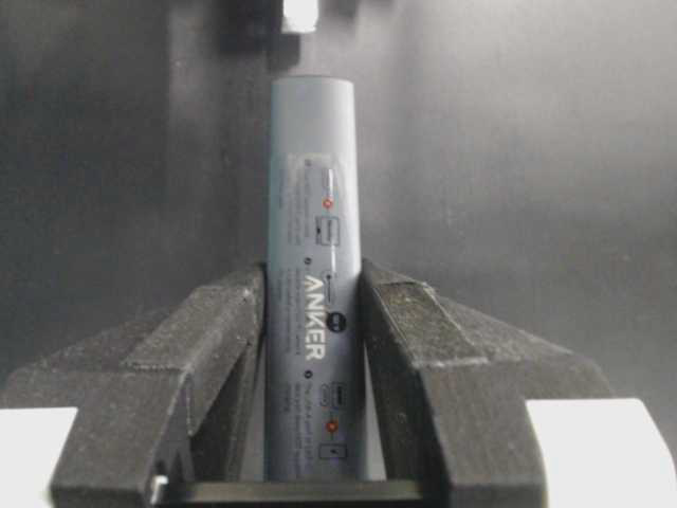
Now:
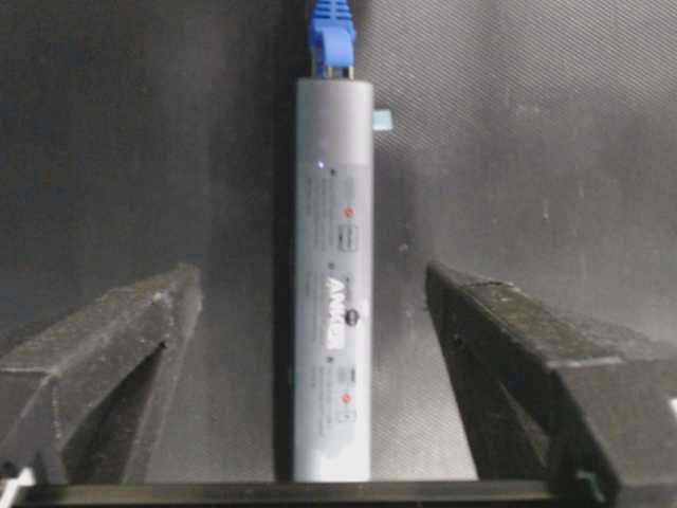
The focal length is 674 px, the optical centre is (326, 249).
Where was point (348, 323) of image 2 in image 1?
moved
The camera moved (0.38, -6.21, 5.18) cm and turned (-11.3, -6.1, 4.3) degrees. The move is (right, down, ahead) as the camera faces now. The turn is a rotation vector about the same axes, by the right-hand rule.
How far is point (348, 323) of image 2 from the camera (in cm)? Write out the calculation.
Match in image 1: it moved, so can't triangulate
Estimated depth ≈ 19.0 cm
